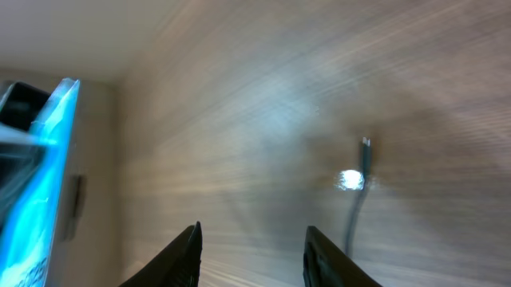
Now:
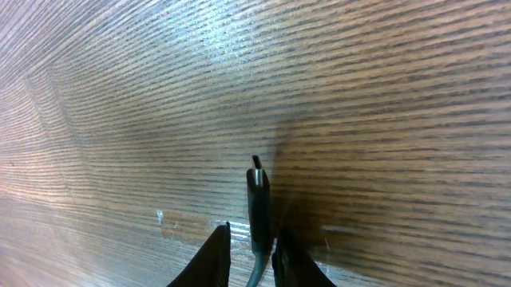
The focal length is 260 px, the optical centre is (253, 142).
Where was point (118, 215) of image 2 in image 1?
[284, 183]
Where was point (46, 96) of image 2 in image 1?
[254, 129]
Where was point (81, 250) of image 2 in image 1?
[248, 214]
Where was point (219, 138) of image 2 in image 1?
[346, 136]
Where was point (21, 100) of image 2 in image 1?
[235, 133]
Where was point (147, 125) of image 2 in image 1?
[312, 135]
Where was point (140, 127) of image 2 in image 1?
[308, 137]
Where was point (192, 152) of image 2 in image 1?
[333, 143]
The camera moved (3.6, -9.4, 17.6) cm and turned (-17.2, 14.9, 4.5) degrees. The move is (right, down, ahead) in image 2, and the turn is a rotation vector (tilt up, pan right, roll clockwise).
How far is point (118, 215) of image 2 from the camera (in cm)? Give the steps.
Match in image 1: (284, 183)
Lens distortion: small
Without the rotation = (284, 183) rotated by (17.2, -14.9, -4.5) degrees = (216, 104)
Shift in y = 104 - 215 = -111 px
Pixels from centre = 104 - 142 = -38 px
Depth = (focal length * move down - pixels from centre * move ahead) / shift = (260 * (-9.4) - (-38) * 17.6) / (-111) = (-2444 - (-668.8)) / (-111) = -1775.2 / (-111) = 16.0 cm
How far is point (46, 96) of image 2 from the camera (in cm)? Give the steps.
Match in image 1: (254, 129)
Lens distortion: small
Without the rotation = (254, 129) rotated by (17.2, -14.9, -4.5) degrees = (178, 47)
Shift in x = 178 - 46 = 132 px
Pixels from centre = 178 - 253 = -75 px
Depth = (focal length * move right - pixels from centre * move ahead) / shift = (260 * 3.6 - (-75) * 17.6) / 132 = (936 - (-1320)) / 132 = 2256 / 132 = 17.1 cm
